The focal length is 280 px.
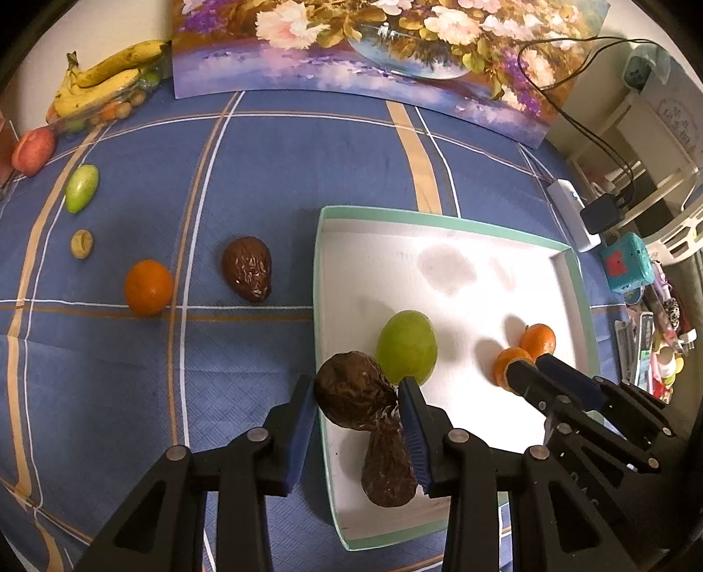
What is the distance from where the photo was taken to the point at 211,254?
18.6 centimetres

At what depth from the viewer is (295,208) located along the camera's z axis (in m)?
0.213

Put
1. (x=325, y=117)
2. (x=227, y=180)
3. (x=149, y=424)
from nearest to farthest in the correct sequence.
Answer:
(x=149, y=424), (x=227, y=180), (x=325, y=117)

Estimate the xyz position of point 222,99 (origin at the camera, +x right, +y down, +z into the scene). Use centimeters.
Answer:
(-15.9, -23.7, 25.9)

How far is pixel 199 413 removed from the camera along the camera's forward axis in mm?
145

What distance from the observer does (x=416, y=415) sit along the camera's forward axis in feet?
0.270

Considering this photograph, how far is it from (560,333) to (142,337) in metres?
0.382

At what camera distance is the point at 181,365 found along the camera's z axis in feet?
0.504

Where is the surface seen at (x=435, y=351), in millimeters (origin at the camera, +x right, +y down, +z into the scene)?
(51, 39, 160)

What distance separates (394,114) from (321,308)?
270mm

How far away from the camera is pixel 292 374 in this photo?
16.9 centimetres

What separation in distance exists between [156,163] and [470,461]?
320 millimetres

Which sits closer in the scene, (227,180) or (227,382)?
(227,382)

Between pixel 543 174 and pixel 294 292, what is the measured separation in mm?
433

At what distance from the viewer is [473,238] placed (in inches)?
9.19

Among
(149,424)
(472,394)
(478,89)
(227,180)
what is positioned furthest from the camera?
(478,89)

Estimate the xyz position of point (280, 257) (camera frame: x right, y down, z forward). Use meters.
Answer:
(-0.051, -0.021, 0.196)

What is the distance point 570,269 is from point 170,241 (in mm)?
402

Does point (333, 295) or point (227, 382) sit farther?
point (333, 295)

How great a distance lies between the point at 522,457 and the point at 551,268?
282 mm

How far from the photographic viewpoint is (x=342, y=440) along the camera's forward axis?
0.156m

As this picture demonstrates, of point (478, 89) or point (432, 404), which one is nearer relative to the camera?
point (432, 404)

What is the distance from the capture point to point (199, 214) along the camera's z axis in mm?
194
